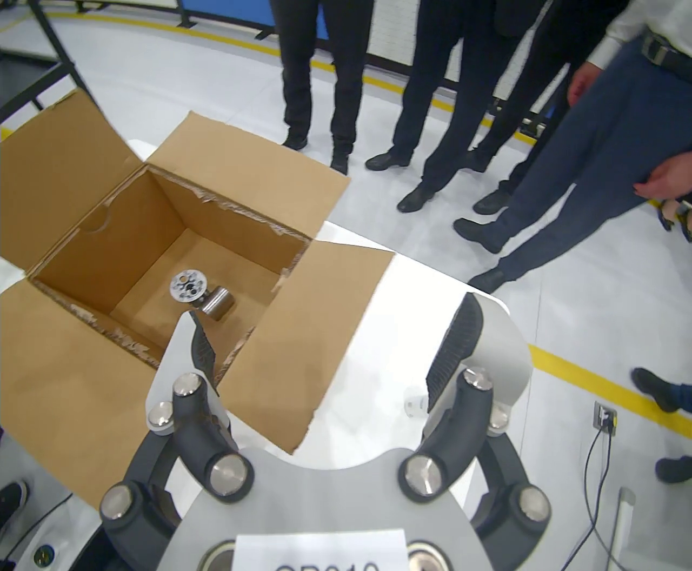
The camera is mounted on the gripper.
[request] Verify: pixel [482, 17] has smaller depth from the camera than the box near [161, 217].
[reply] no
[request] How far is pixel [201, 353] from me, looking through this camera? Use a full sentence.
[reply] Pixel [201, 353] has a depth from the camera of 10.0 cm.
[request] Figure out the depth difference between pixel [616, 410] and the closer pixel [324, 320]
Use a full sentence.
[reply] In this image, pixel [616, 410] is behind pixel [324, 320] by roughly 74.7 cm.
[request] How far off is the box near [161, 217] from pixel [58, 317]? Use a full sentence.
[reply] The Euclidean distance from pixel [58, 317] to the box near [161, 217] measures 24.1 cm.
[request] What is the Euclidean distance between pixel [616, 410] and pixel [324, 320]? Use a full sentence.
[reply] Going straight from pixel [616, 410] to pixel [324, 320] covers 148.2 cm.
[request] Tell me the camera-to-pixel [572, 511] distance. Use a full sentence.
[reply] The estimated depth of pixel [572, 511] from the camera is 83.2 cm.
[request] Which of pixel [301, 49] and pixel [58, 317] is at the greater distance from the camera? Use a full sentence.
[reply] When pixel [301, 49] and pixel [58, 317] are compared by camera distance, the farther is pixel [301, 49].
